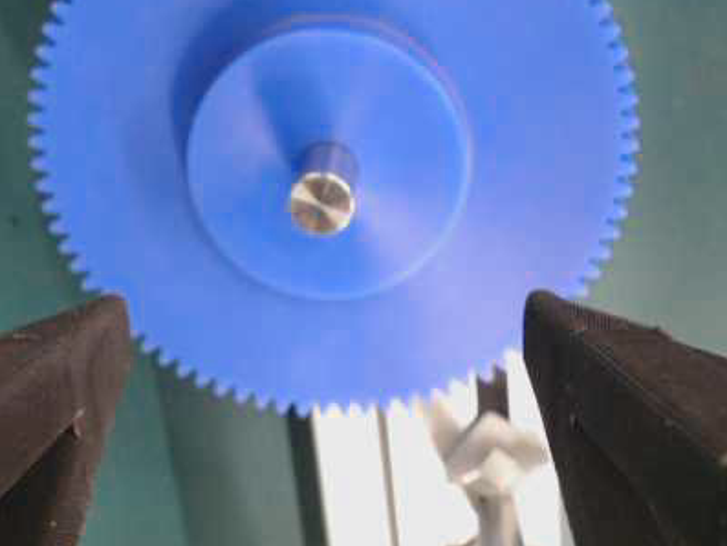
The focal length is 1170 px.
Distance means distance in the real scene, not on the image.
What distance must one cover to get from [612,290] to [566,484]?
159mm

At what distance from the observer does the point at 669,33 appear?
26.8 centimetres

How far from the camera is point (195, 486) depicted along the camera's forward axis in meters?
0.323

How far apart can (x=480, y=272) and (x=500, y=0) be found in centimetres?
4.9

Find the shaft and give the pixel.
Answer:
[323, 206]

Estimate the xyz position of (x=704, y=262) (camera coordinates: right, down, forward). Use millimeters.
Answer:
(85, -3, 292)

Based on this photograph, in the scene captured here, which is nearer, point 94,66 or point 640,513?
point 640,513

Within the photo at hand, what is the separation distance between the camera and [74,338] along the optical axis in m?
0.142

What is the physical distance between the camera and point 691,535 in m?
0.103

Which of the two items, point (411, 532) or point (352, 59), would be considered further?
point (411, 532)

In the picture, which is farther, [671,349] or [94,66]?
[94,66]

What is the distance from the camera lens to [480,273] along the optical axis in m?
0.212

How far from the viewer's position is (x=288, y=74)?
0.556 ft

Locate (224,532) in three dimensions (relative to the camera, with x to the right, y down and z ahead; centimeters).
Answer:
(-3.9, 7.3, 32.9)

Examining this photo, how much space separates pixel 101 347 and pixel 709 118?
17.7cm

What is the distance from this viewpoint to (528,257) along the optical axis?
21.1 cm

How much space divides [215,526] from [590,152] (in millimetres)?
175

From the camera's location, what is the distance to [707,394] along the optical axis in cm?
11.4
